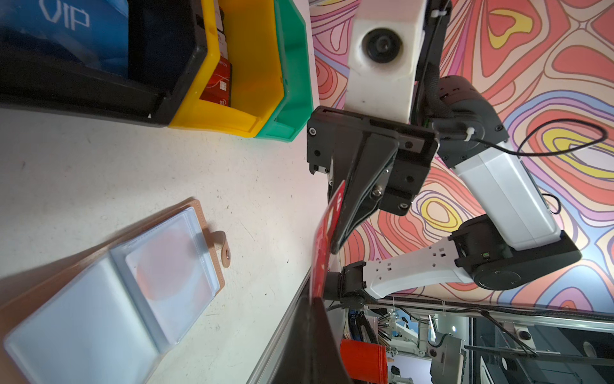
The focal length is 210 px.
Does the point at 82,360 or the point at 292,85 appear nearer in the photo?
the point at 82,360

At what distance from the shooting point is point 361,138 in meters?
0.156

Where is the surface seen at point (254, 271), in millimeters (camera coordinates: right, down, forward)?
(-81, 114, 318)

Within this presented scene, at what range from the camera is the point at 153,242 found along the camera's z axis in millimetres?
173

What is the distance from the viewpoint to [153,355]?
0.170 meters

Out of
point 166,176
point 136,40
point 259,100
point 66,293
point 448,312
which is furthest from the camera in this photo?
point 448,312

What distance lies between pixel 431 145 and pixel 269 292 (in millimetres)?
315

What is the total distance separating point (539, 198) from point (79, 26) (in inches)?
17.84

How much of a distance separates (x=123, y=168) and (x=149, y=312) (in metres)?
0.107

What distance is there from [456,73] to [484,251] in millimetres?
534

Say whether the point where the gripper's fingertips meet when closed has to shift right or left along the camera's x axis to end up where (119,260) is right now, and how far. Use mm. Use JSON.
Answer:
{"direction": "left", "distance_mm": 134}

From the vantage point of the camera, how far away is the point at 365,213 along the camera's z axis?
16.9cm

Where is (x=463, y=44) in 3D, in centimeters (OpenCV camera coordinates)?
(44.4, -38.6, 61.6)

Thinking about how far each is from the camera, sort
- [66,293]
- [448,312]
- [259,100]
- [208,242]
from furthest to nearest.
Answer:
[448,312] → [259,100] → [208,242] → [66,293]

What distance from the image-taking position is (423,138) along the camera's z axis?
0.529 ft

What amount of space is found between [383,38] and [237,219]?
9.85 inches

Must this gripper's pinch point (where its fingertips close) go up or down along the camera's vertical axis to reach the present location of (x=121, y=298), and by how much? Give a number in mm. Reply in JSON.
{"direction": "down", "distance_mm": 21}

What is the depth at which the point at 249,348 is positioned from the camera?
0.978 ft

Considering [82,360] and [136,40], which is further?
[136,40]

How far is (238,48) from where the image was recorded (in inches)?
10.40

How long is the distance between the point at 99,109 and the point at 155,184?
74 millimetres

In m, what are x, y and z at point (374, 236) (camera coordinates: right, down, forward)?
(0.246, 0.163, 0.799)

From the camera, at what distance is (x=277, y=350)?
0.365 meters

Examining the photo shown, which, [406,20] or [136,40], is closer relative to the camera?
[406,20]

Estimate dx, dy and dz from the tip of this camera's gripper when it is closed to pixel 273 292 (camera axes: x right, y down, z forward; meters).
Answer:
(-0.059, 0.115, 0.272)

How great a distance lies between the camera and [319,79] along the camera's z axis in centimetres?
76.0

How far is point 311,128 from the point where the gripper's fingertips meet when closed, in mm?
127
